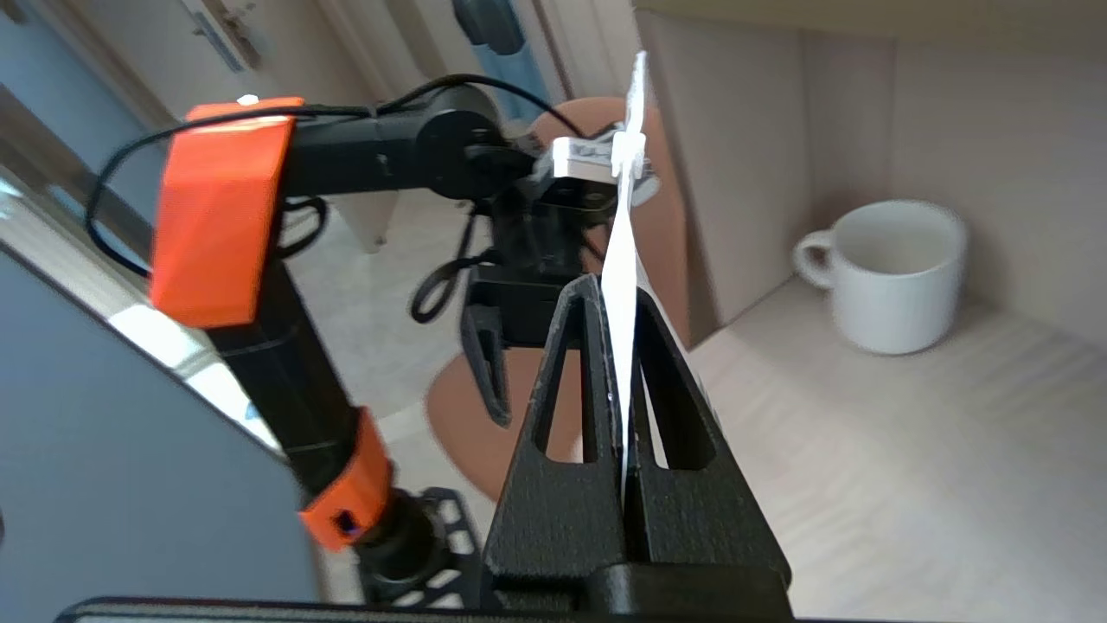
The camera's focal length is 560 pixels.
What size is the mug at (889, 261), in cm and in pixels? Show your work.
True size ≈ 12.4 cm
Opposite edges: (859, 208), (935, 343)
Apparent size = √((935 - 859)² + (343 - 208)²) = 155 px
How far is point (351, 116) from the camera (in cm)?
36.8
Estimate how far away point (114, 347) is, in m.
1.08
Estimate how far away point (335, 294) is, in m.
2.17
